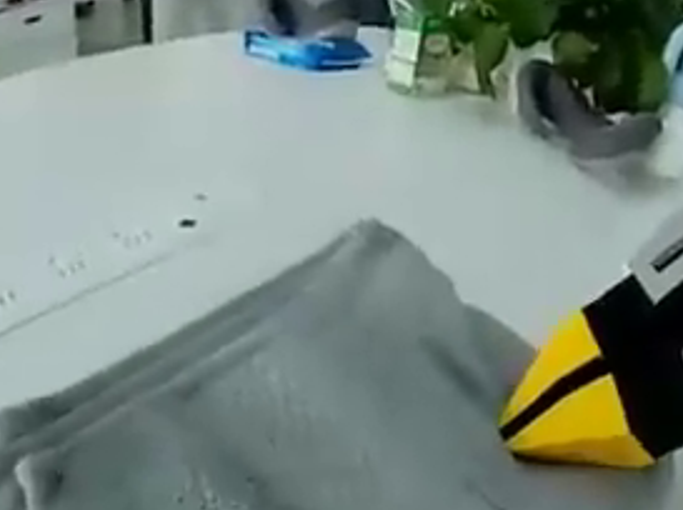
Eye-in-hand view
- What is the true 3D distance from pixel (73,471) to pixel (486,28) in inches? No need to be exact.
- 24 inches or so.
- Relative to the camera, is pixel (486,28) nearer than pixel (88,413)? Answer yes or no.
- no
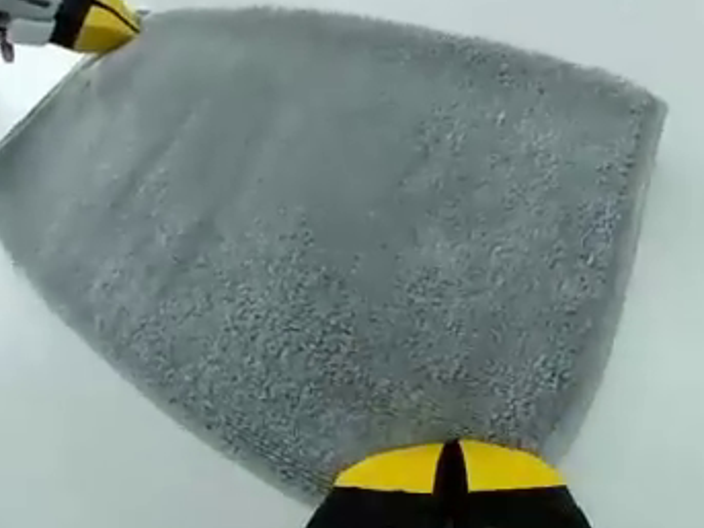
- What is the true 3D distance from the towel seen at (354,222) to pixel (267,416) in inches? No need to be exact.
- 3 inches or so.
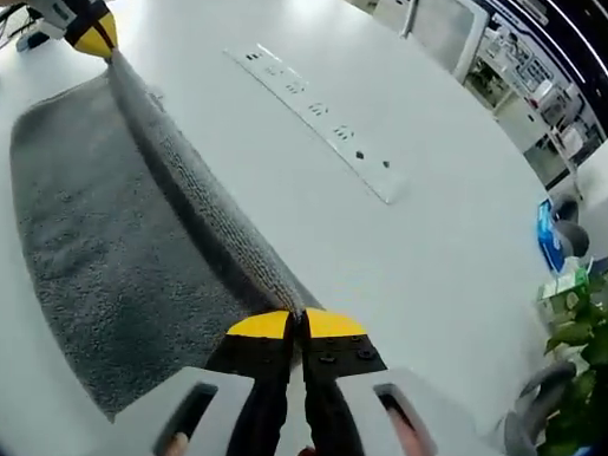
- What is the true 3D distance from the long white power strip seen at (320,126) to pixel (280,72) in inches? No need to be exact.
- 4 inches or so.
